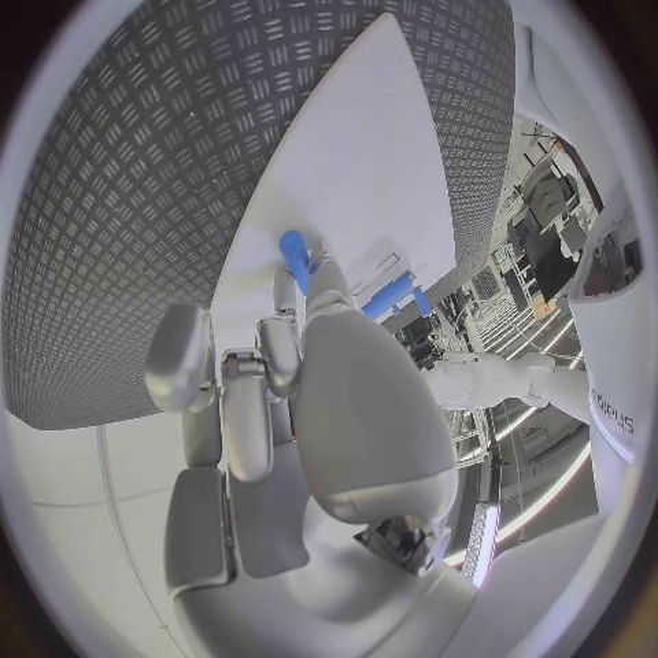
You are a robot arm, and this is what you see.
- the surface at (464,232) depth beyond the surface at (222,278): 10.1 centimetres.
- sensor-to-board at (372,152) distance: 7.9 centimetres.
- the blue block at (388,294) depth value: 19.4 centimetres.
